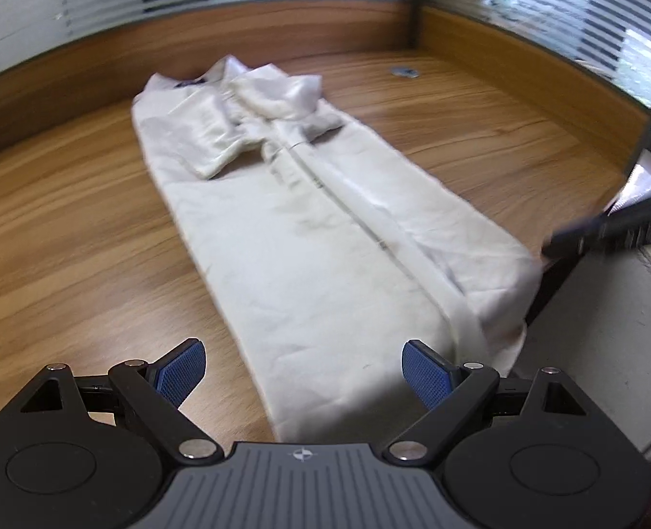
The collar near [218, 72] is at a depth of 0.515 meters.
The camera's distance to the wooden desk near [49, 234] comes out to 0.275 meters.
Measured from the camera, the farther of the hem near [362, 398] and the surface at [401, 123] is the surface at [401, 123].
